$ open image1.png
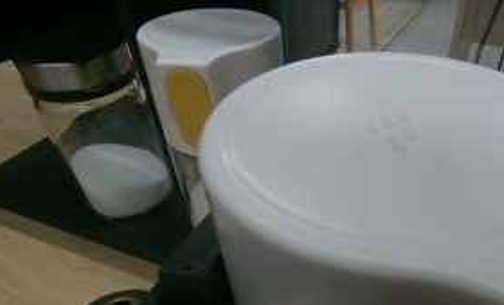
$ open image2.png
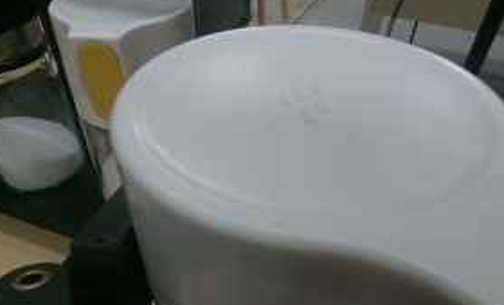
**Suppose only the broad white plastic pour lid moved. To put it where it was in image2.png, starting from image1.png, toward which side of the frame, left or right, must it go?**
left

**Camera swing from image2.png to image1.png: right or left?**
left

